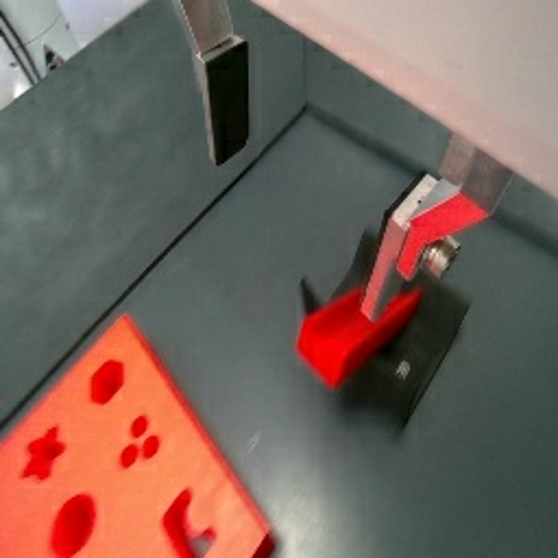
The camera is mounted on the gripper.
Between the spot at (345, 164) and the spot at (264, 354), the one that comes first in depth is the spot at (264, 354).
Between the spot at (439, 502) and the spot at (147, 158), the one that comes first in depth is the spot at (439, 502).
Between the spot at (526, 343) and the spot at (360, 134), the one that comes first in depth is the spot at (526, 343).
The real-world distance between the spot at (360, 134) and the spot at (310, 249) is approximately 16.3 centimetres.
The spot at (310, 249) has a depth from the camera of 42.6 centimetres.
